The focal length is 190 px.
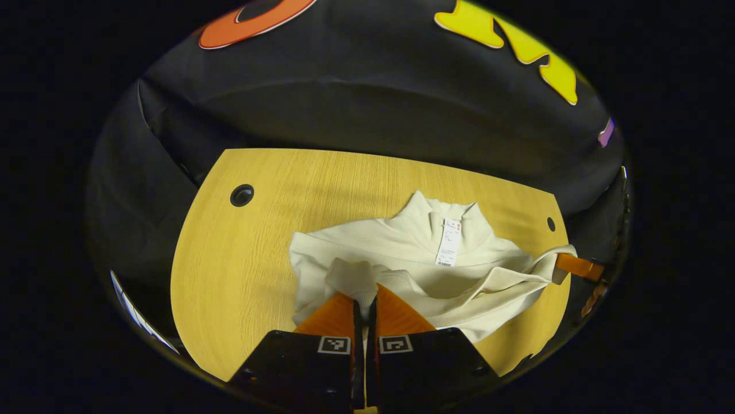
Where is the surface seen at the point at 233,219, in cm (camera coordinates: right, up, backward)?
(-21.6, -1.8, -24.3)

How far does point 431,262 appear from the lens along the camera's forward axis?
0.24 m

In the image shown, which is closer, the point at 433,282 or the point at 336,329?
the point at 336,329

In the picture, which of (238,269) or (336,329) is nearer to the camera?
(336,329)

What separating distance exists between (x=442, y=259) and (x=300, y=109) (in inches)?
13.21

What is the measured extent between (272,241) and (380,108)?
269 millimetres

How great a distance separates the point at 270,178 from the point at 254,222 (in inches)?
3.62

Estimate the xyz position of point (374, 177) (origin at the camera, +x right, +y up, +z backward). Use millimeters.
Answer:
(13, 60, -300)

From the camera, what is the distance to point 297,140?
29.8cm

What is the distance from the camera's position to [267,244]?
23.3cm

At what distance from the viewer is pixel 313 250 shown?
0.778ft

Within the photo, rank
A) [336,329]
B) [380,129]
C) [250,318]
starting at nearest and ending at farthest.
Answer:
[336,329], [250,318], [380,129]

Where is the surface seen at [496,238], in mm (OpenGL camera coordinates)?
(225, -56, -257)

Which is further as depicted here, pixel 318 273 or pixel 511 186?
pixel 511 186

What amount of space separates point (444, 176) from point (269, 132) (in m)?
0.34

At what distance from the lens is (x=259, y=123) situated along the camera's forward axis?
25.3 cm

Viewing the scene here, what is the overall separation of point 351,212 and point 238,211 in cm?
19.1

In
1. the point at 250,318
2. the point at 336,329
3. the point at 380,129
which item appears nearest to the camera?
the point at 336,329

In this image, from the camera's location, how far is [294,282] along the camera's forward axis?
0.700 feet

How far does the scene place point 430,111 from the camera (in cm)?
22.4

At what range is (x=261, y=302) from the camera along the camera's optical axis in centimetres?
19.3

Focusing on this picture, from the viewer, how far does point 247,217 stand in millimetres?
248

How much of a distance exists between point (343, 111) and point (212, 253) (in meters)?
0.33
